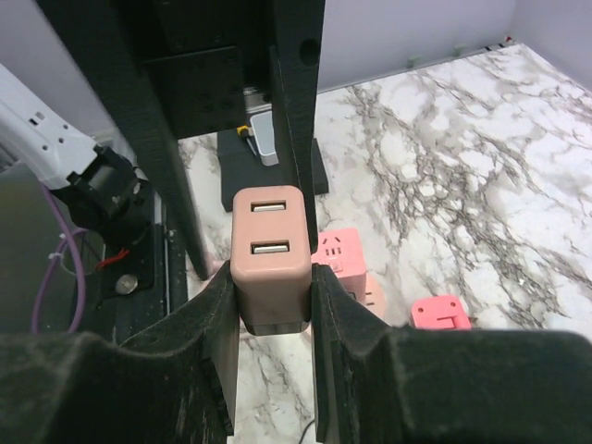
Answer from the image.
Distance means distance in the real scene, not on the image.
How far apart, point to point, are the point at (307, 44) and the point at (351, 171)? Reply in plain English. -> About 44.4 centimeters, straight-line.
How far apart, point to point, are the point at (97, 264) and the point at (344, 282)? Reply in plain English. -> About 36.8 centimeters, straight-line.
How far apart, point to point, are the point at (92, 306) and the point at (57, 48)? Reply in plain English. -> About 43.4 centimeters, straight-line.
